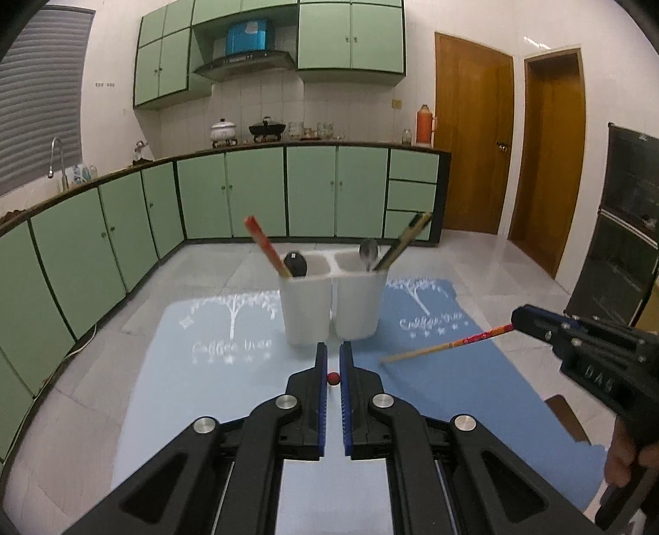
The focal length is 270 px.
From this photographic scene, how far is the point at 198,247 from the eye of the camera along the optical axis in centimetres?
202.4

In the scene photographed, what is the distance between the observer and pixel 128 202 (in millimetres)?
1278

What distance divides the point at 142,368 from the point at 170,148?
8.803 ft

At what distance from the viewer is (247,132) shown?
2129 millimetres

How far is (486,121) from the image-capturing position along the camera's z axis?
194.2 centimetres

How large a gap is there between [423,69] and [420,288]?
231.2 centimetres

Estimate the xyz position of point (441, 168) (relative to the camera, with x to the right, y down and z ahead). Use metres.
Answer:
(0.805, -0.731, 1.714)

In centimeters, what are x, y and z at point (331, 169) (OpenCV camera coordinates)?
(1.2, -69.1, 177.4)

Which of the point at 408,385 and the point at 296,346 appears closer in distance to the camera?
the point at 408,385

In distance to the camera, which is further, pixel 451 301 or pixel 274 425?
pixel 451 301

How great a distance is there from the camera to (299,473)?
0.21 meters

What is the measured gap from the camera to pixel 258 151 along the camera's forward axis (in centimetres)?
173.0

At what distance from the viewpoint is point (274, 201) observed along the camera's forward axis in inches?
75.15

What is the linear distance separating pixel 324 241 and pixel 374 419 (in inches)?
78.00

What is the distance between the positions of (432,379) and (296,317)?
20.7 centimetres

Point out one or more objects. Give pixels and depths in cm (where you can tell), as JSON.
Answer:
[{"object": "red chopstick", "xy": [266, 245], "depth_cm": 28.1}, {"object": "silver spoon", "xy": [368, 252], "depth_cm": 39.0}, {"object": "white two-compartment utensil holder", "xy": [333, 303], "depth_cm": 36.6}, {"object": "light blue placemat", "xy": [194, 376], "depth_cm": 31.5}, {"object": "black spoon", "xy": [295, 264]}]

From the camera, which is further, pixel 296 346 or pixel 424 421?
pixel 296 346

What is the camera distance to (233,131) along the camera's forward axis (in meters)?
1.90
